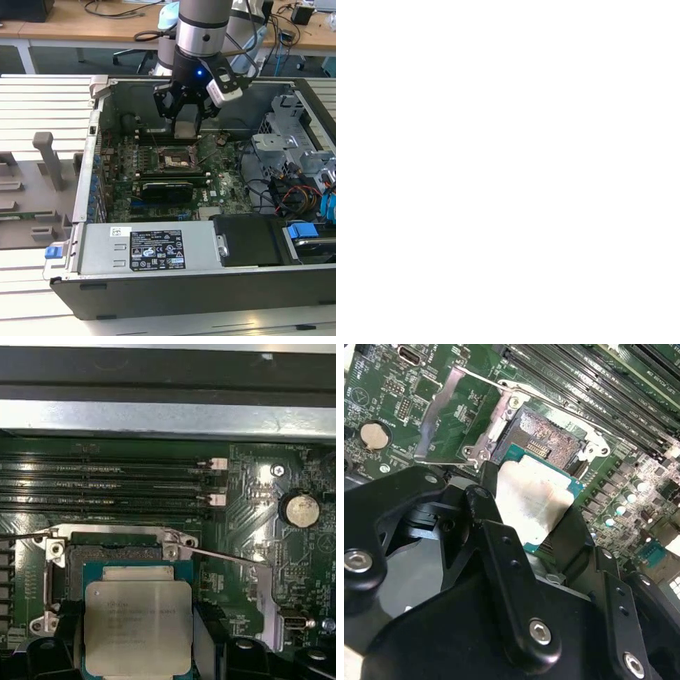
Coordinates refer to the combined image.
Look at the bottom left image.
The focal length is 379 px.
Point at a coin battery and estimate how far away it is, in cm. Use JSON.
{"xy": [300, 510], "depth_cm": 22.8}
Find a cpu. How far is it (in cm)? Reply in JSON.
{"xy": [137, 628], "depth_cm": 14.6}
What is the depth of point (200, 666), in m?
0.13
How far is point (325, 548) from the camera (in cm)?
23.5
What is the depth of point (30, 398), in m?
0.09
